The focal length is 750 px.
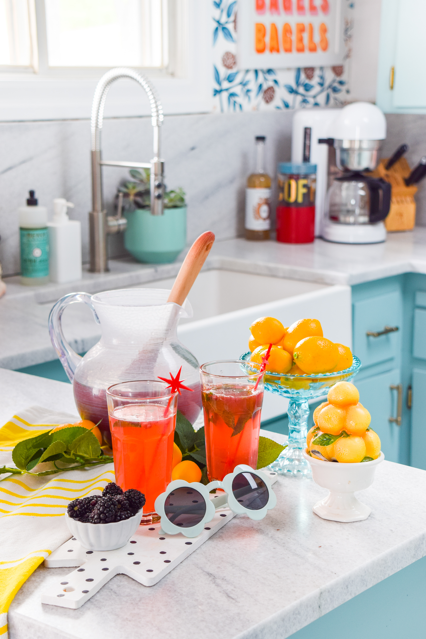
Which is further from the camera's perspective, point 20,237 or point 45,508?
point 20,237

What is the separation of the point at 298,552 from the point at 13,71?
1743 mm

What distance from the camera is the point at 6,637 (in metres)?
0.64

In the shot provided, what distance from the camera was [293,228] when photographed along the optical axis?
101 inches

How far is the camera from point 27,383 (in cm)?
127

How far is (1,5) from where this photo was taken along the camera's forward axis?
204 centimetres

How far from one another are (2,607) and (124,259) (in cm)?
177

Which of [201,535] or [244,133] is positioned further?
[244,133]

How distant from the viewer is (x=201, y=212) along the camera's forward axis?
2605 mm

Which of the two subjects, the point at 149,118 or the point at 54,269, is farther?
the point at 149,118

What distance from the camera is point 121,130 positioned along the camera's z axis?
7.48ft

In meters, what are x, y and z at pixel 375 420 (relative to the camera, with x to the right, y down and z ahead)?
(0.50, 0.31, 2.29)

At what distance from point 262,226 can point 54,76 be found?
0.88 metres

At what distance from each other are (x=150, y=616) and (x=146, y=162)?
6.41 feet

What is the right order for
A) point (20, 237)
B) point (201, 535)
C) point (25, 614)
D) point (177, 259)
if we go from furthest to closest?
1. point (177, 259)
2. point (20, 237)
3. point (201, 535)
4. point (25, 614)

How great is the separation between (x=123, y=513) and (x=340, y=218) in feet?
6.69

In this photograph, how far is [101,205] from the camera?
210 cm

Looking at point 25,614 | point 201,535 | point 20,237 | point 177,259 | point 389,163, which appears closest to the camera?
point 25,614

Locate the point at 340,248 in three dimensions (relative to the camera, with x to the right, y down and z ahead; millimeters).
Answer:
(430, -240, 2508)

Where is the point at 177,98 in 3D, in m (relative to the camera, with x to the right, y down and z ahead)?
(-0.12, -0.72, 2.45)

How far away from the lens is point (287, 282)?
2.21 m

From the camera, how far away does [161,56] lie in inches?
97.8

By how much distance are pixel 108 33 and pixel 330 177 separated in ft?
3.23
